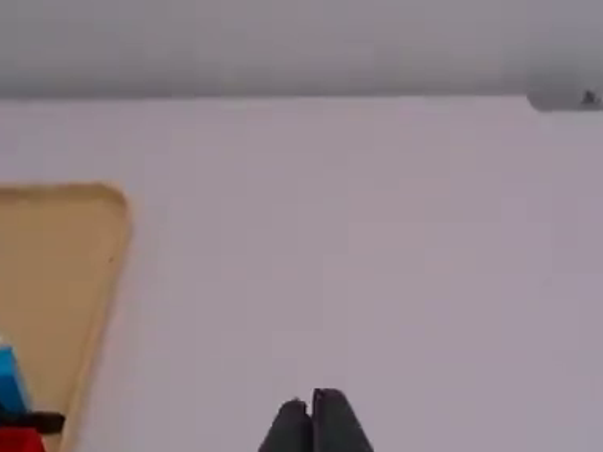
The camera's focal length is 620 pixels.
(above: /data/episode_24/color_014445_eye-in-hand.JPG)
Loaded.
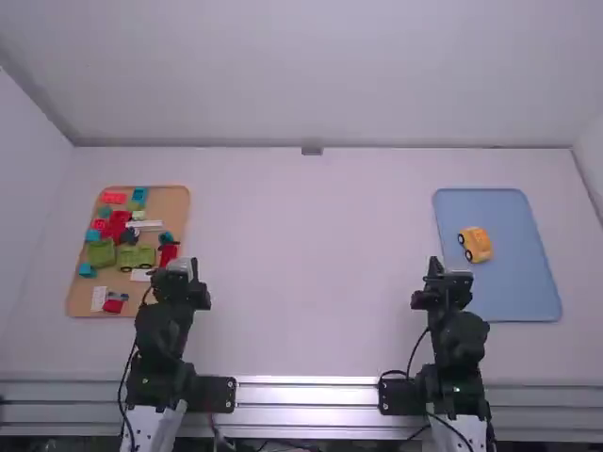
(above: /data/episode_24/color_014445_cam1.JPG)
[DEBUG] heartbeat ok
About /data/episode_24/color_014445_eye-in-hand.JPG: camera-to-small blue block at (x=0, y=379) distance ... 10.5 inches
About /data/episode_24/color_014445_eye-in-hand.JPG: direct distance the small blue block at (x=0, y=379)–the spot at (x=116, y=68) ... 14.1 inches
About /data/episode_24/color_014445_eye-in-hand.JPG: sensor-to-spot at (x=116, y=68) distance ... 21.9 inches
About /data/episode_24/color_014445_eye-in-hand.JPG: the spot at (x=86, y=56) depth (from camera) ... 21.6 inches
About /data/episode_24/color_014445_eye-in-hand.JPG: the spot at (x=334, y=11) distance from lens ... 21.0 inches
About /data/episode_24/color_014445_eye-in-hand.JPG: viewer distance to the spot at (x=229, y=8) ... 20.8 inches
